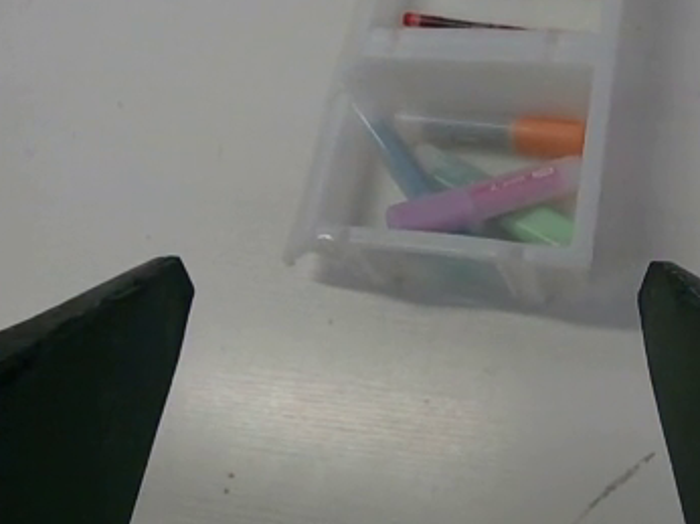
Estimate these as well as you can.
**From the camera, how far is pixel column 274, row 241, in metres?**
About 0.507 metres

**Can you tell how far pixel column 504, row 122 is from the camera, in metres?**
About 0.464 metres

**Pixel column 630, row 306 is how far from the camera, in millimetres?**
About 418 millimetres

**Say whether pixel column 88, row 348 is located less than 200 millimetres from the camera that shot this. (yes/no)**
Yes

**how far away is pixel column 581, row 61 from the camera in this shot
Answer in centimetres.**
About 39.1 centimetres

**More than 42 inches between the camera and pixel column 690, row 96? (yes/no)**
No

